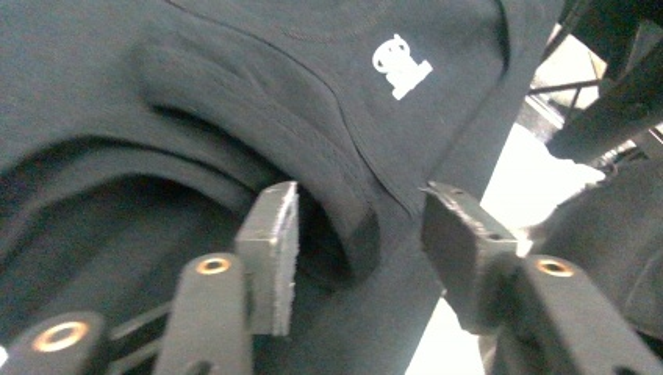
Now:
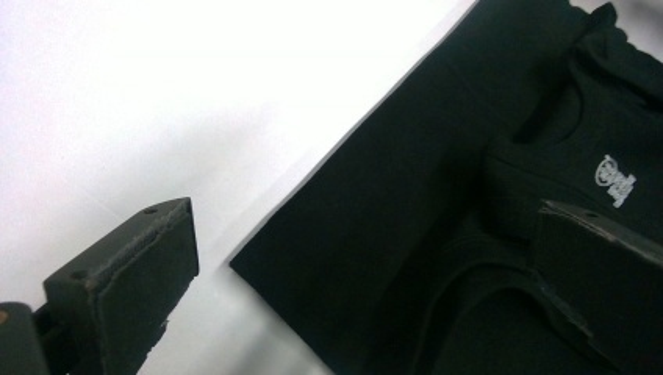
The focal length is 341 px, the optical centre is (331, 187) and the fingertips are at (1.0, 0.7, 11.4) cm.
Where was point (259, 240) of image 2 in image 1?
out of view
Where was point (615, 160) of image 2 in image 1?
[407, 43]
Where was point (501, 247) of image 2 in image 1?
[149, 123]
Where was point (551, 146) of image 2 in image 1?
[308, 13]
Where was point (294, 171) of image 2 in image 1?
out of view
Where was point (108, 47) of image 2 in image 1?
out of view
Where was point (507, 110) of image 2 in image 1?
out of view
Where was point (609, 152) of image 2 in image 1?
[399, 32]
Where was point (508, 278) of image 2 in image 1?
[147, 163]
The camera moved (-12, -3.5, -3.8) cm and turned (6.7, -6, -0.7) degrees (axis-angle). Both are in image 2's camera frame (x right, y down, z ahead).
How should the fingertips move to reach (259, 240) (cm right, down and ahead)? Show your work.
In image 1: out of view, so can't triangulate
Depth ≈ 15.4 cm
Right of the camera = (x - centre x) * depth / focal length = (259 - 331) * 15.4 / 341 = -3.3 cm
Down from the camera = (y - centre y) * depth / focal length = (240 - 187) * 15.4 / 341 = 2.4 cm
From the fingertips = (right, down, depth) - fingertips = (-3.3, 2.4, 15.4) - (1.0, 0.7, 11.4) = (-4.3, 1.7, 4.0) cm
If I closed now, would that point be between the fingertips? no
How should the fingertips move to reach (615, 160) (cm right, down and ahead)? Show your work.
In image 1: (407, 43)
Lens distortion: small
Corrected for the turn = (407, 43) rotated by (-6.7, 6, 0.7) degrees = (443, 86)
Disparity in x = 443 - 615 = -172 px
Pixels from centre = 443 - 331 = 112 px
Depth = (focal length * move right - pixels from centre * move ahead) / disparity = (341 * (-12) - 112 * (-3.8)) / (-172) = (-4092 - (-425.6)) / (-172) = -3666.4 / (-172) = 21.3 cm
Right of the camera ≈ 18.0 cm
Down from the camera ≈ -1.8 cm
From the fingertips = (right, down, depth) - fingertips = (18.0, -1.8, 21.3) - (1.0, 0.7, 11.4) = (17.0, -2.5, 9.9) cm
If I closed now, would that point be between the fingertips? no
